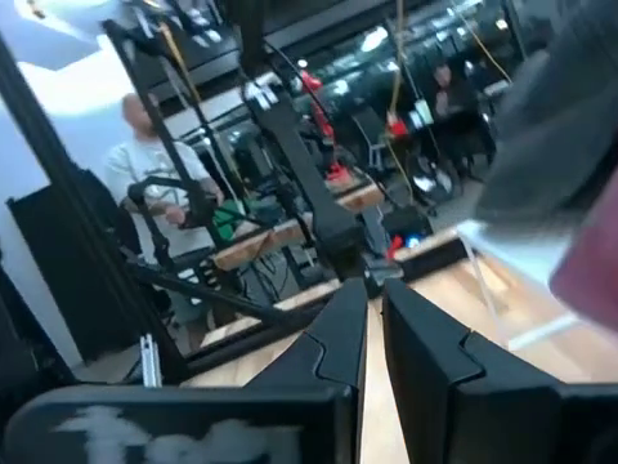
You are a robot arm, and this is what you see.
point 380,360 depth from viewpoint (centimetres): 55.0
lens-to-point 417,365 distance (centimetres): 7.6
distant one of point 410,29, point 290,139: point 410,29
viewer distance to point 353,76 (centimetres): 448.6
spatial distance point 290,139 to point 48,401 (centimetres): 70.3
